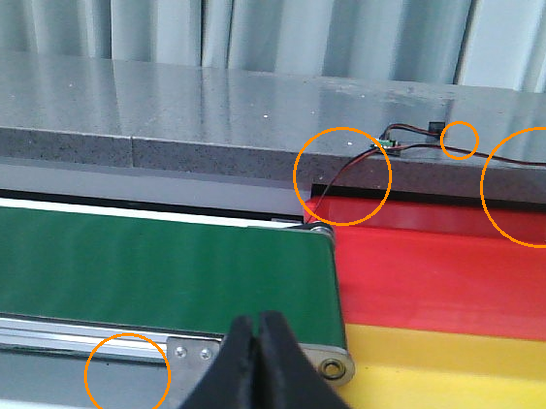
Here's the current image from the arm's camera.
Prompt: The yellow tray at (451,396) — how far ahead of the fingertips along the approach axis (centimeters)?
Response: 18.5

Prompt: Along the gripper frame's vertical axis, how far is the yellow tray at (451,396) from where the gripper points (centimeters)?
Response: down by 17.0

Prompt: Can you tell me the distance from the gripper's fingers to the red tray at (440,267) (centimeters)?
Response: 44.5

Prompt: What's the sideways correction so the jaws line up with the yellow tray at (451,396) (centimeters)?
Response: right by 13.9

